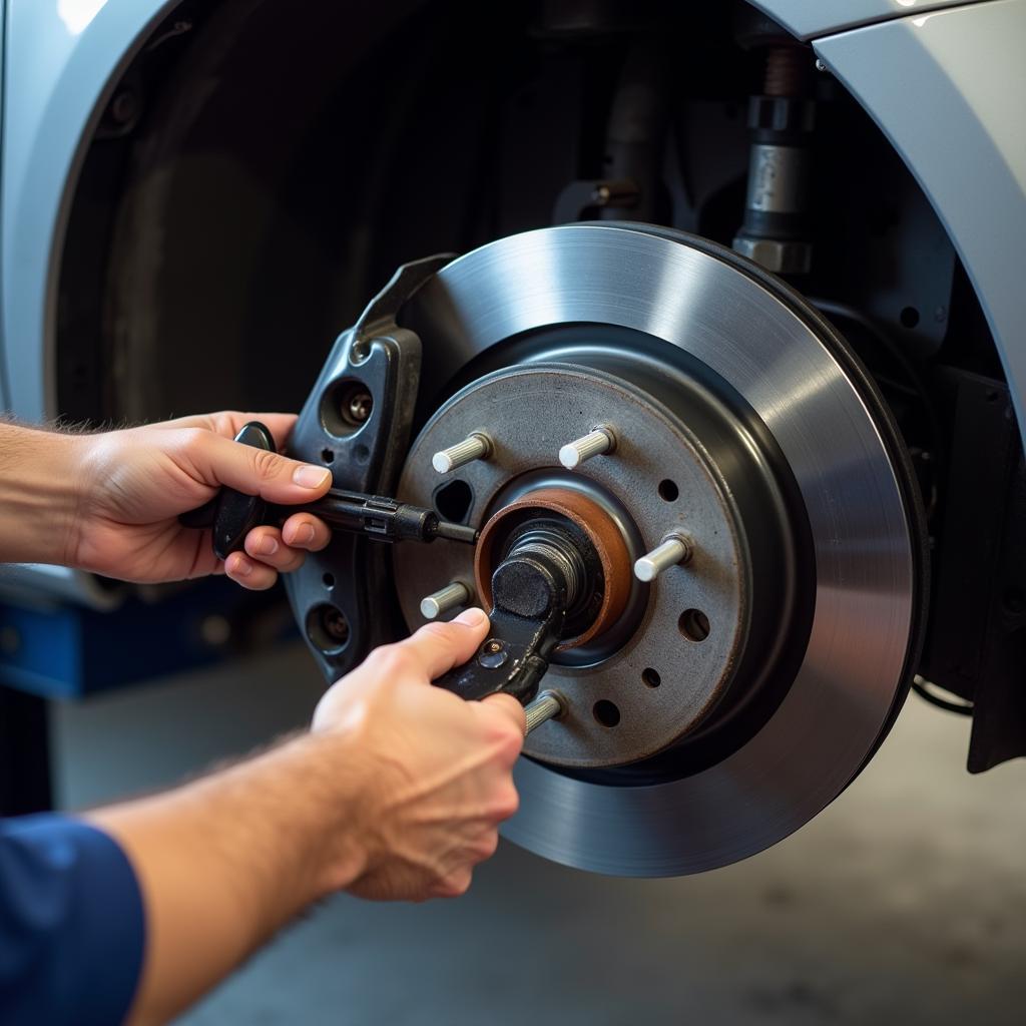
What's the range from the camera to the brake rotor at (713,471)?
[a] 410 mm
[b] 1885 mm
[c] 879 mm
c

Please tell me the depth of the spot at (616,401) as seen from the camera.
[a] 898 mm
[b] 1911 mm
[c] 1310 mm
a

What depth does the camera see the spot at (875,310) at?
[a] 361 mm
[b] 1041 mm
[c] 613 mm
b

